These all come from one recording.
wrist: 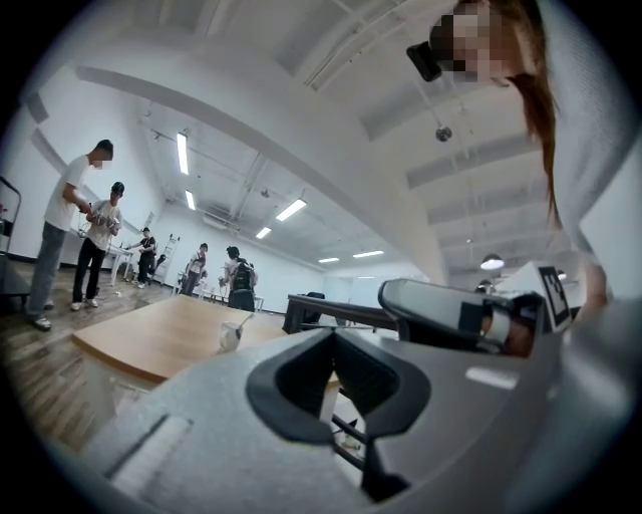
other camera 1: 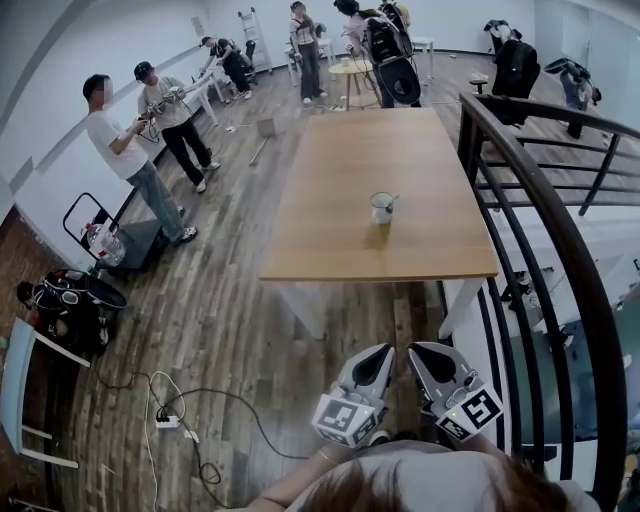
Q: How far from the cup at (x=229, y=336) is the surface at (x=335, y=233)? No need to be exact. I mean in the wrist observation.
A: 4.7 metres
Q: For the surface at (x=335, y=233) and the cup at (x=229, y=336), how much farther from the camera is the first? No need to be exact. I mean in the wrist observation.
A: 4.5 metres
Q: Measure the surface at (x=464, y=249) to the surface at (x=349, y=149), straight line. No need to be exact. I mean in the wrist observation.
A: 5.0 metres
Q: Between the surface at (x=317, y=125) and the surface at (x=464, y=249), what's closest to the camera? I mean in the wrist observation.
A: the surface at (x=317, y=125)
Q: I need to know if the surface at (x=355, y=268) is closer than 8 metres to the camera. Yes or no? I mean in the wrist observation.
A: yes
